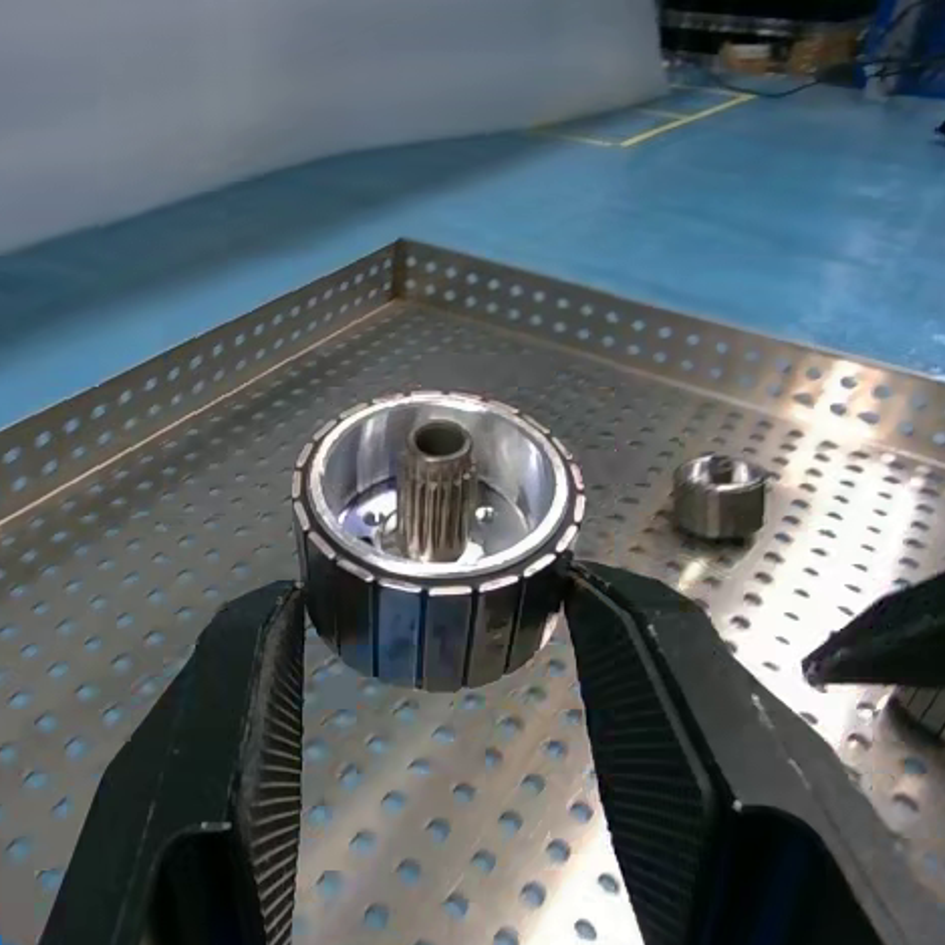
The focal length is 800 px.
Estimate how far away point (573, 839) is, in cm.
22.2
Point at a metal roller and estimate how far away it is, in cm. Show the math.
Pixel: (440, 504)
Edges: (391, 682), (463, 395)
Span in the image = √((463 − 391)² + (682 − 395)²) = 296 px
Actual span ≈ 3.9 cm
Depth = focal length × actual span / span in the image = 800 × 3.9 / 296 = 10.5 cm
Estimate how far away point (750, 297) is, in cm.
49.4
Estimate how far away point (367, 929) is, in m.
0.202
